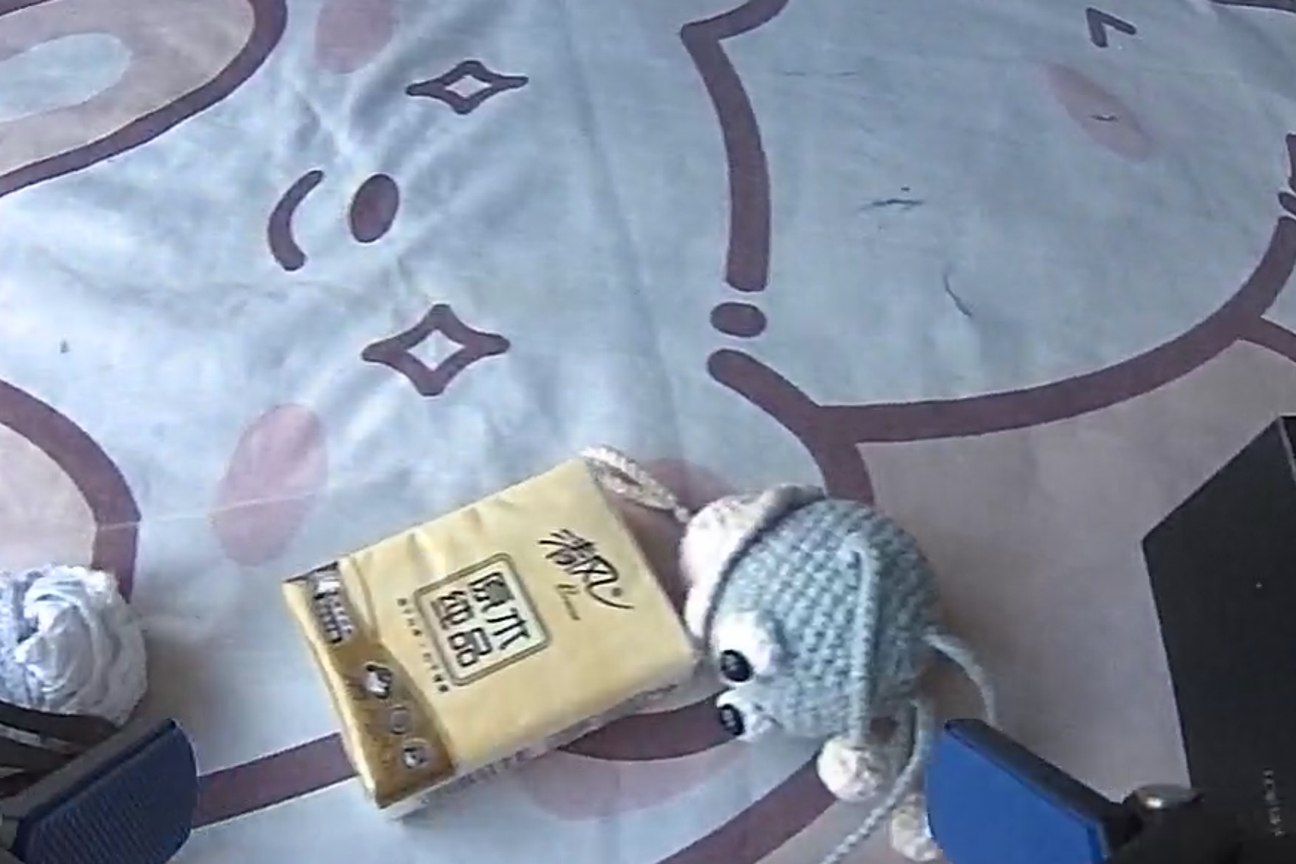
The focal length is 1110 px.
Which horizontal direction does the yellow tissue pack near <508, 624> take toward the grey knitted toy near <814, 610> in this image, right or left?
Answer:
Right.
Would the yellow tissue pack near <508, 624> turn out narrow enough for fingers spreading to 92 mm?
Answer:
Yep.
